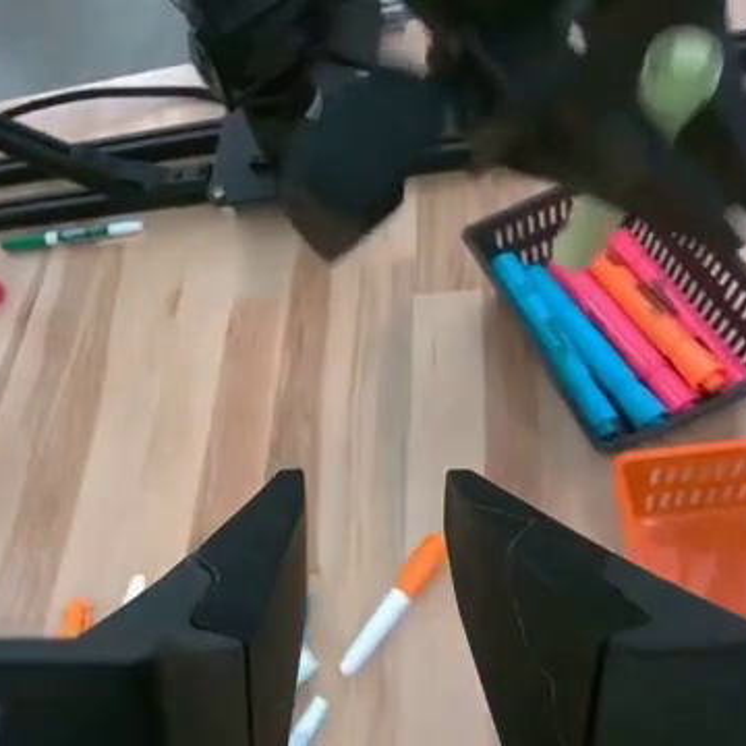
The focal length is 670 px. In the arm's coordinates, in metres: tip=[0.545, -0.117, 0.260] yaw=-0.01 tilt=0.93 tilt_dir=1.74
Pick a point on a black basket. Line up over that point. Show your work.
Black basket: pixel (693, 311)
Where the gripper would land: (461, 688)
Error right in the image ~ 0.147 m
Error up in the image ~ 0.180 m
Image right, in the arm's axes = (cos(yaw), sin(yaw)) = (cos(-0.01), sin(-0.01)) = (1.000, -0.010)
Image up, in the arm's axes = (-sin(yaw), cos(yaw)) = (0.010, 1.000)
Move = error right * image right + error up * image up = 0.147 * (1.000, -0.010) + 0.180 * (0.010, 1.000) = (0.149, 0.179) m
New position = tip + move = (0.545, -0.117) + (0.149, 0.179) = (0.694, 0.062) m
Distance to move = sqrt(0.149**2 + 0.179**2) = 0.233 m
Lined up already (within 0.02 m)? 0.233 >= 0.02, so no
